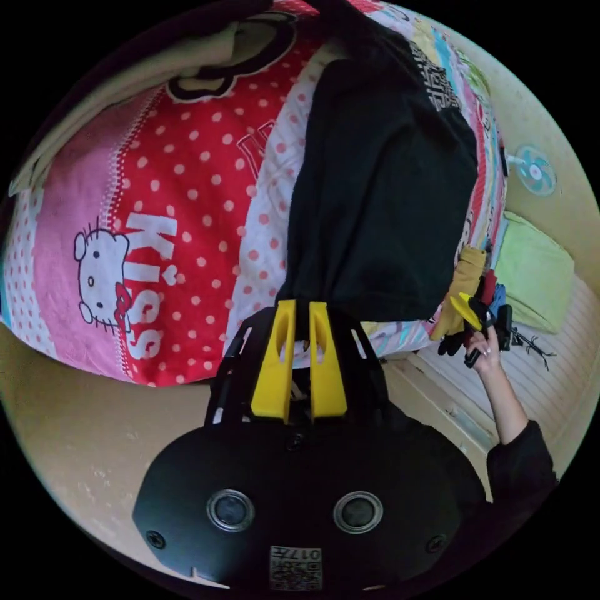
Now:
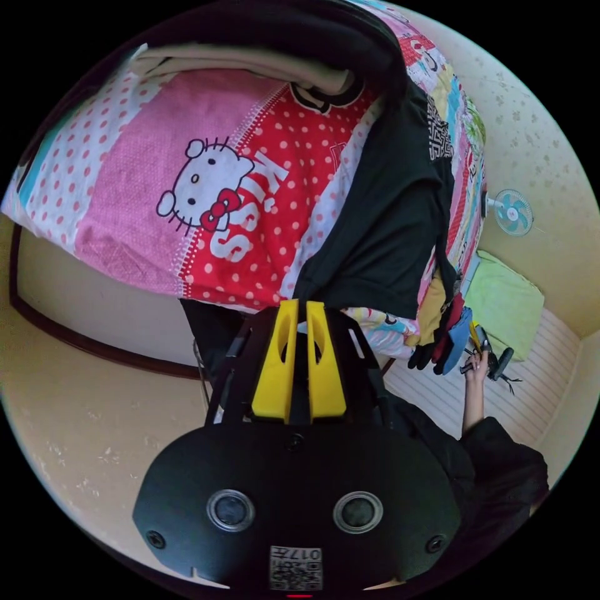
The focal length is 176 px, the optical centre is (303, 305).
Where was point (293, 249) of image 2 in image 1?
[224, 312]
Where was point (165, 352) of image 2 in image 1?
hidden
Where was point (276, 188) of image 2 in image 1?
[171, 250]
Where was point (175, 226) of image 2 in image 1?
[103, 329]
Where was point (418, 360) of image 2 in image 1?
[448, 347]
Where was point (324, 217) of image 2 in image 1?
[261, 253]
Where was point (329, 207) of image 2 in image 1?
[264, 237]
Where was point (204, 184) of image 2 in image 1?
[100, 284]
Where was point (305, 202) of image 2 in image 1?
[218, 248]
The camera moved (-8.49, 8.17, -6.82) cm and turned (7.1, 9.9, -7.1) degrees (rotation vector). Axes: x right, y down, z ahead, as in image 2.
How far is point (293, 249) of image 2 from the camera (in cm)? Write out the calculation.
Same point in image 1: (224, 312)
Lens distortion: small
Corrected for the turn = (224, 312) rotated by (-7.1, -9.9, 7.1) degrees = (181, 323)
Shift in x = 181 - 293 = -112 px
Pixels from centre = 181 - 303 = -122 px
Depth = (focal length * move right - pixels from centre * move ahead) / shift = (176 * (-8.49) - (-122) * (-6.82)) / (-112) = (-1494.24 - 832.04) / (-112) = -2326.28 / (-112) = 20.8 cm
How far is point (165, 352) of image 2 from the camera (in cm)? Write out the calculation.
Same point in image 1: hidden, so can't triangulate
Depth ≈ 82.9 cm
